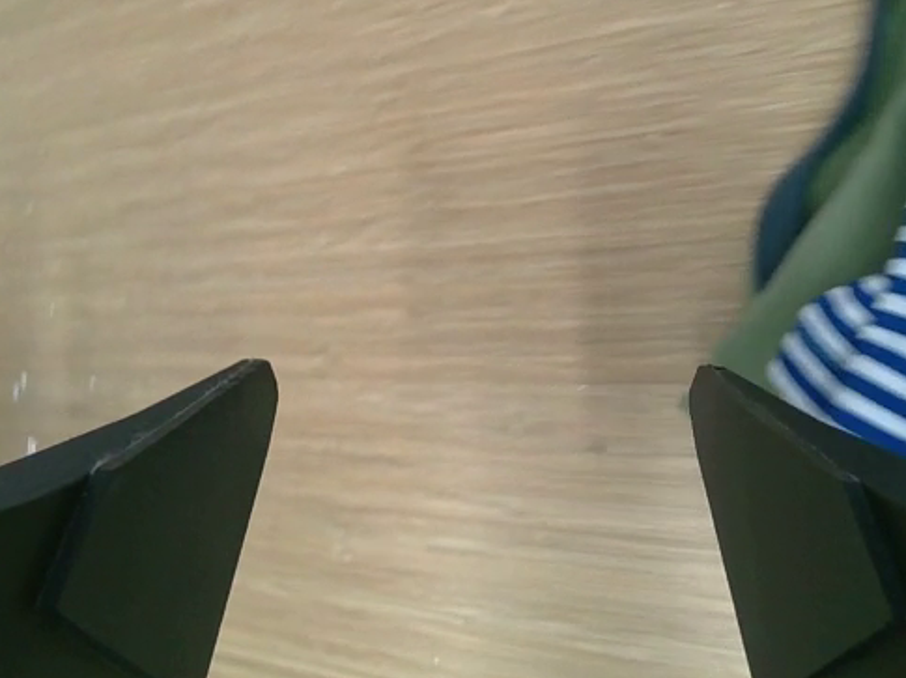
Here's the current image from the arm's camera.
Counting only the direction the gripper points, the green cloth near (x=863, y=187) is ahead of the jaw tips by 9.0cm.
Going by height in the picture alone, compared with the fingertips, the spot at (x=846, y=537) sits lower.
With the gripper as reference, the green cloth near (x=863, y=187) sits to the right.
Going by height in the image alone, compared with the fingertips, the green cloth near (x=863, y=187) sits higher.
